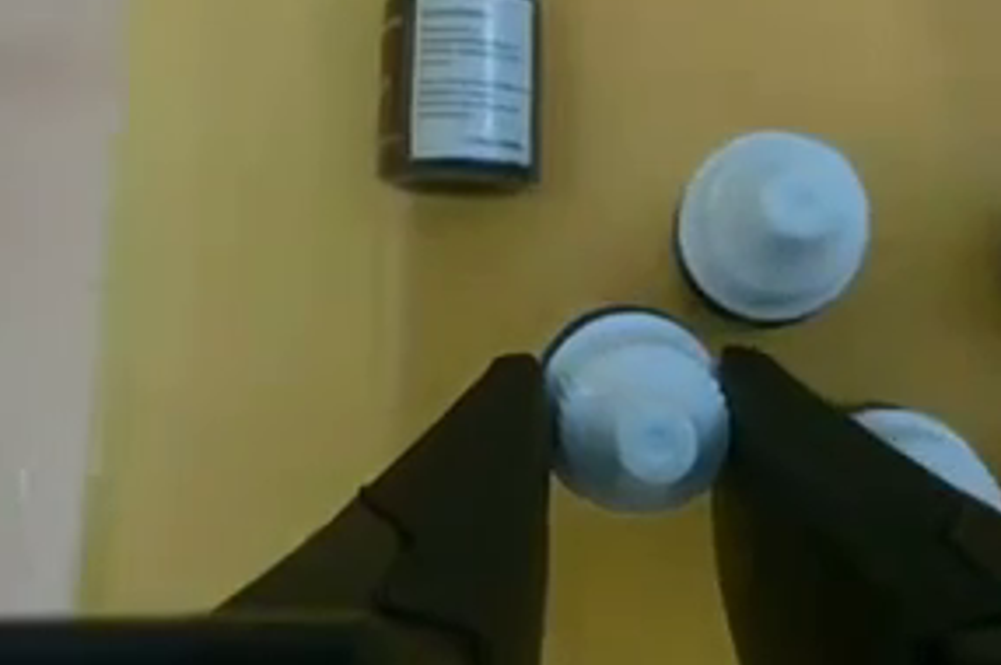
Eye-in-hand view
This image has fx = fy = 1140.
If a divider is placed between the small bottle near x=463, y=50 and the cap near x=775, y=218, on which side of it in the image does the cap near x=775, y=218 end up, left or right?
1) left 2) right
Answer: 2)
If an object at the centre and the cap near x=775, y=218 were listed from right to left, would the cap near x=775, y=218 be listed before or after the centre object?
1) before 2) after
Answer: 1)
